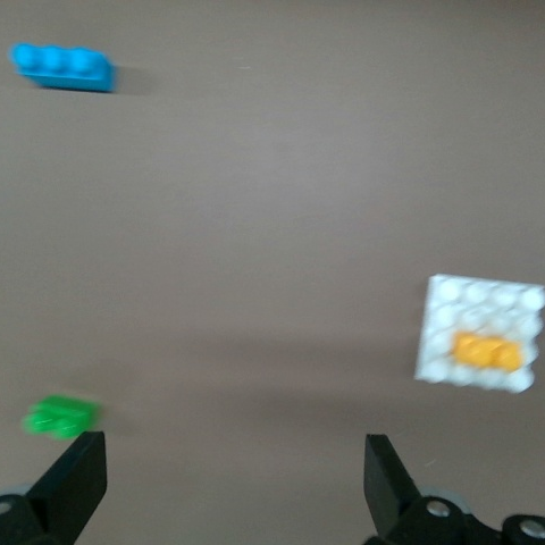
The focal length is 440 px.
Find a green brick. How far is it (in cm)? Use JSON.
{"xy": [60, 414], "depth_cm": 52.9}
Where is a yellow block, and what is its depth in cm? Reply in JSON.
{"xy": [489, 351], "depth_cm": 47.9}
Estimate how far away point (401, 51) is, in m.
0.503
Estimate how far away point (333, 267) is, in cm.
53.3
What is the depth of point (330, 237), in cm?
52.9
